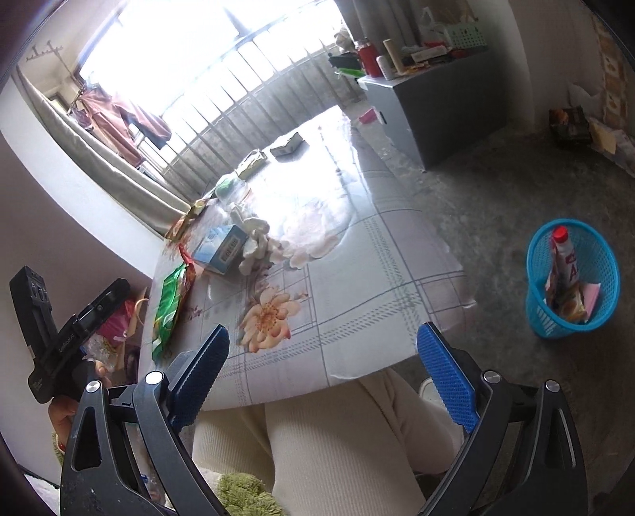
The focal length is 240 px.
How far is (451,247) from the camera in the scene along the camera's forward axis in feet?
2.269

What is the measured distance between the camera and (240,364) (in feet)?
0.820

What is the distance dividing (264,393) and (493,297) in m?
0.617

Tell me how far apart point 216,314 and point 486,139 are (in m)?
1.209

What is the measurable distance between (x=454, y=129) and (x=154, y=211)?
1.614m

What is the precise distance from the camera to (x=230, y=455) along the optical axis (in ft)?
0.727

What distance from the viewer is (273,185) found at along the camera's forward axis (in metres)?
0.452

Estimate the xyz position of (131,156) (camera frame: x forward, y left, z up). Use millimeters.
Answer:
(1167, 1327, 719)

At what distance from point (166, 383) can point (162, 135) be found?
2.176m

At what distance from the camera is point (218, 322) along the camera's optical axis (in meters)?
0.312

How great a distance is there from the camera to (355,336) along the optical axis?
20.0 cm

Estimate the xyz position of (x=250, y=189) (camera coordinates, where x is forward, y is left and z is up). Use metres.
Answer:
(0.510, 0.166, 0.159)

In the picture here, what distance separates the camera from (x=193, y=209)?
61.3 centimetres

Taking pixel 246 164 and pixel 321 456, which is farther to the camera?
pixel 246 164

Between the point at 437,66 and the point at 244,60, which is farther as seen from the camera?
the point at 244,60

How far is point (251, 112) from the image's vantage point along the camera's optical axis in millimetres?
1752

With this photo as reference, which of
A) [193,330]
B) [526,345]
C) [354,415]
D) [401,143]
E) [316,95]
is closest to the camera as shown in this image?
[354,415]
